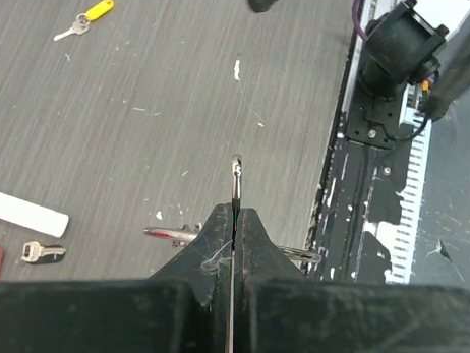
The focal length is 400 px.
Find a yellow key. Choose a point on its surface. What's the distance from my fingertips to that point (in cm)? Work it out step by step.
Where the fingertips would meet: at (231, 213), depth ≈ 14.9 cm
Yellow key: at (105, 5), depth ≈ 59.7 cm
Ahead = object depth - fingertip depth = 59.7 - 14.9 = 44.8 cm
Right of the fingertips ≈ -19.7 cm
Down from the fingertips ≈ -26.1 cm
Straight-line distance = sqrt(ahead^2 + right^2 + down^2) = sqrt(44.8^2 + (-19.7)^2 + (-26.1)^2) = 55.5 cm
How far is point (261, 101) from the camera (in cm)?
56.6
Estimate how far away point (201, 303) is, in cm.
4.3
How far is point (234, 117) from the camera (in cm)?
55.7
